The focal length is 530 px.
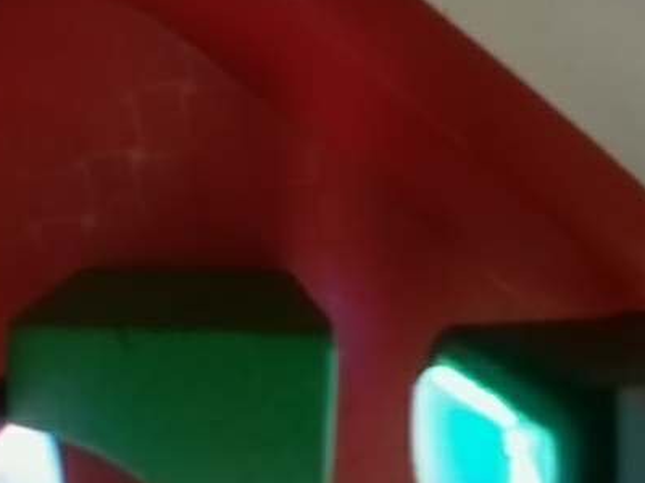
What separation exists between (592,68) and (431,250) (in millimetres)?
39

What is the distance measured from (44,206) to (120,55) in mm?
25

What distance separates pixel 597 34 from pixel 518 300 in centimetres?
4.4

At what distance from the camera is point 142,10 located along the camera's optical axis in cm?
7.2

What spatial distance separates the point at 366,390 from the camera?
0.09 m

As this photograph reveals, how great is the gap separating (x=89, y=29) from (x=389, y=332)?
0.06 m

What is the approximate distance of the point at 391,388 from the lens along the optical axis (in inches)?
3.38

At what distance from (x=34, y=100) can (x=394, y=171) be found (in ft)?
0.17

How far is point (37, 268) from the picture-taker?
0.239 feet

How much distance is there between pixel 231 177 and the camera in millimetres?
77

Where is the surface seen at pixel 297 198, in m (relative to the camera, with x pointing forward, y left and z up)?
(0.079, 0.004, 0.006)

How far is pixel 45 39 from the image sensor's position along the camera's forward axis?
6.9cm

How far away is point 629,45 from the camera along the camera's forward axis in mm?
88

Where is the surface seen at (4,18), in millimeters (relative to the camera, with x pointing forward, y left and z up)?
(68, 45, 32)

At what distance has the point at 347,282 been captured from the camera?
82 mm

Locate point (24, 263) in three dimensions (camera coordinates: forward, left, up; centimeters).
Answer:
(7.2, 4.3, -0.3)

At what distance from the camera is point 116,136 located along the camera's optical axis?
0.240 ft

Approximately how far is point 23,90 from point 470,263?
0.07 meters
